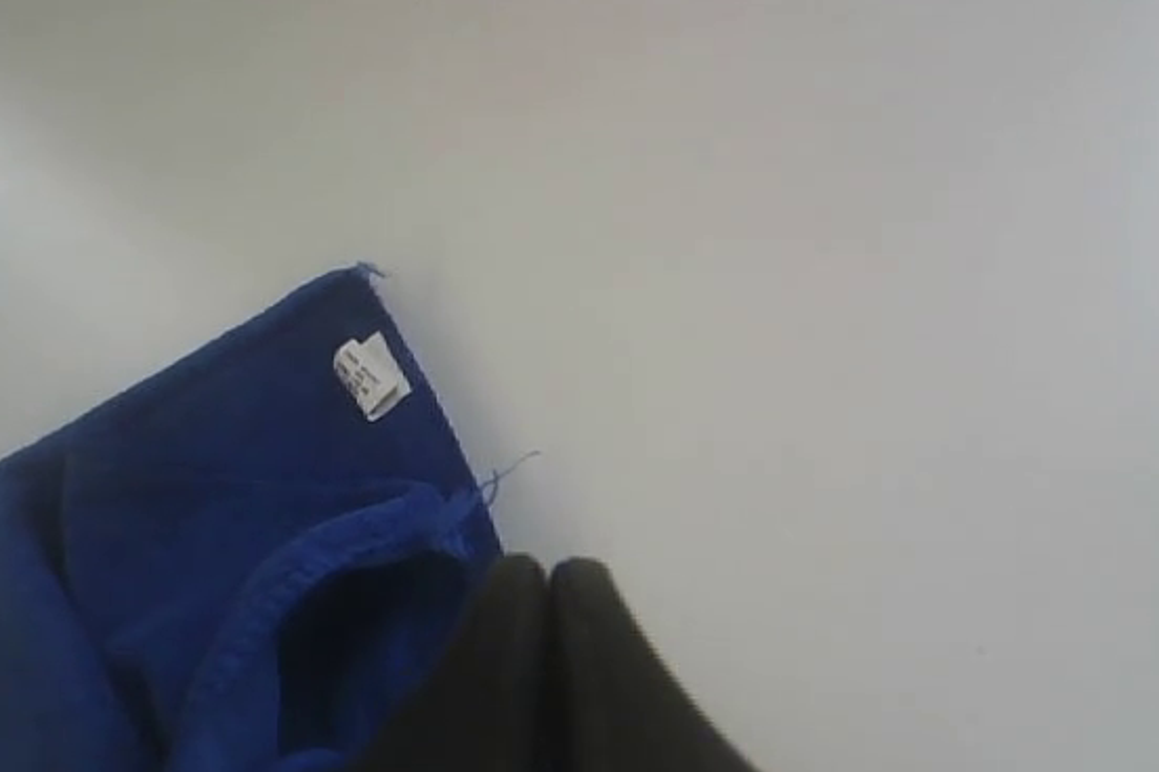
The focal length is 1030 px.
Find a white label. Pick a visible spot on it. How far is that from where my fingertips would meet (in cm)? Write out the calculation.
Where the fingertips would meet: pixel (538, 642), depth ≈ 12.0 cm
White label: pixel (372, 374), depth ≈ 33.5 cm
Forward = object depth − fingertip depth = 33.5 − 12.0 = 21.5 cm
Right of the fingertips ≈ -5.5 cm
Down from the fingertips ≈ -3.0 cm
Straight-line distance = √(forward² + right² + down²) = √(21.5² + (-5.5)² + (-3.0)²) = 22.4 cm
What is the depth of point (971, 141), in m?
0.347
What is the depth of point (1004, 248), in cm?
32.9
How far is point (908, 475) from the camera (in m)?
0.305
